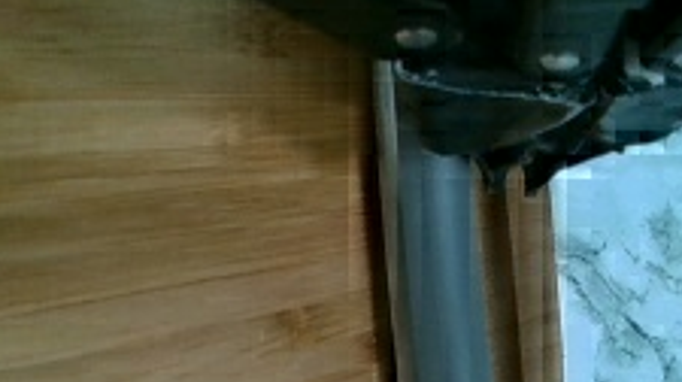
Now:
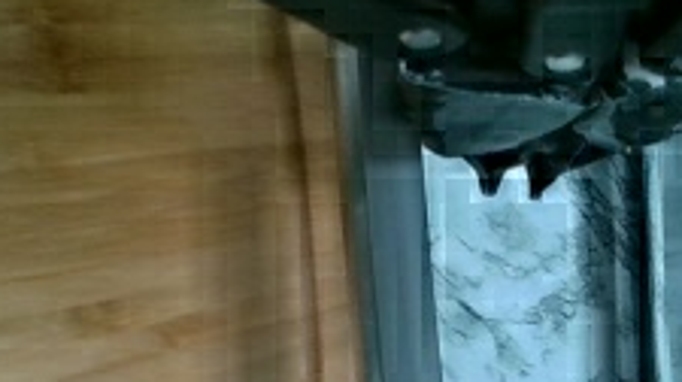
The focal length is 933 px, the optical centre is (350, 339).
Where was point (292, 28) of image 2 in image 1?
out of view
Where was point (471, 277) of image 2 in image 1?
[635, 290]
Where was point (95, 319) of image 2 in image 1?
[303, 326]
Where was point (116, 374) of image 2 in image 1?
out of view
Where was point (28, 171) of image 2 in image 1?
[232, 145]
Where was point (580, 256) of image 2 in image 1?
out of view
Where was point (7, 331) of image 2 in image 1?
[214, 339]
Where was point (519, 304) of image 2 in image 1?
out of view
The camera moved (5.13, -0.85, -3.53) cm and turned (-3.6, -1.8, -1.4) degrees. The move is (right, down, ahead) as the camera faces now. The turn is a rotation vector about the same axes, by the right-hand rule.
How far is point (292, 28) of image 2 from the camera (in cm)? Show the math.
Match in image 1: out of view, so can't triangulate
Depth ≈ 23.2 cm
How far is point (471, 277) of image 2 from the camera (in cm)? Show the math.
Match in image 1: (635, 290)
Lens distortion: small
Corrected for the turn = (635, 290) rotated by (3.6, 1.8, 1.4) degrees = (671, 238)
Parallax in x = 671 - 471 = 200 px
Pixels from centre = 671 - 350 = 321 px
Depth = (focal length · move right - pixels from centre · move ahead) / parallax = (933 · 5.13 - 321 · (-3.53)) / 200 = (4786.29 - (-1133.13)) / 200 = 5919.42 / 200 = 29.6 cm
